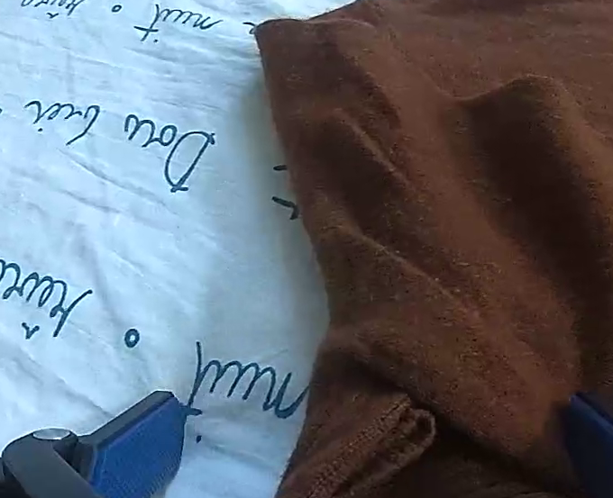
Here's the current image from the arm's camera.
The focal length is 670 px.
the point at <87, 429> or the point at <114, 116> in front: the point at <87, 429>
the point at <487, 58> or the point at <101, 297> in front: the point at <101, 297>
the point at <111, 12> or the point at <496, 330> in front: the point at <496, 330>
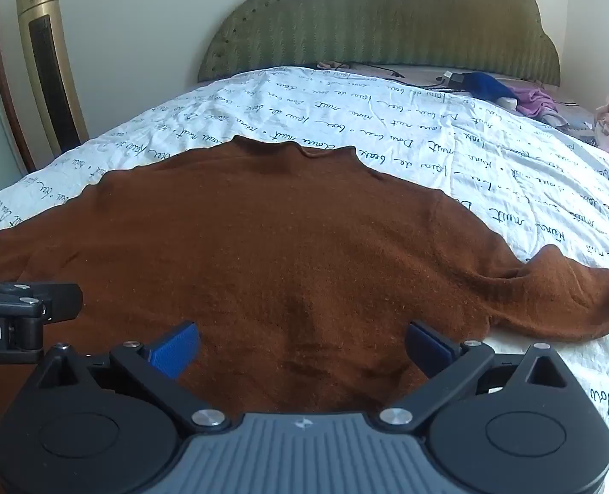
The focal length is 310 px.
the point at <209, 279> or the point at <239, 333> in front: the point at <239, 333>
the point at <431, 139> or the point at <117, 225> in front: the point at <117, 225>
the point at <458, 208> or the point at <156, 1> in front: the point at <458, 208>
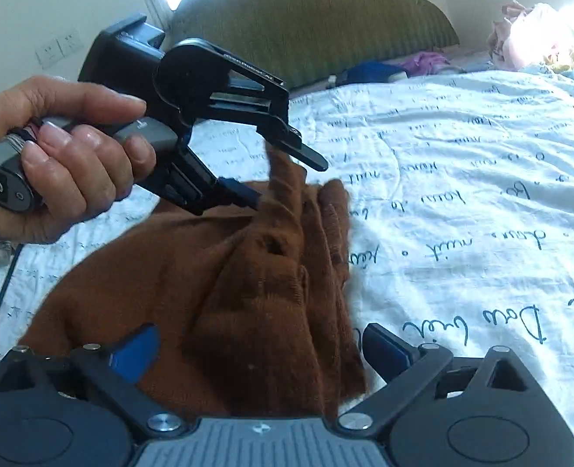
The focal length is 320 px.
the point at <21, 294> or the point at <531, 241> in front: the point at <531, 241>
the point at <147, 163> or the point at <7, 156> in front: the point at <7, 156>
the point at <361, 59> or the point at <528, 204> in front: the point at <528, 204>
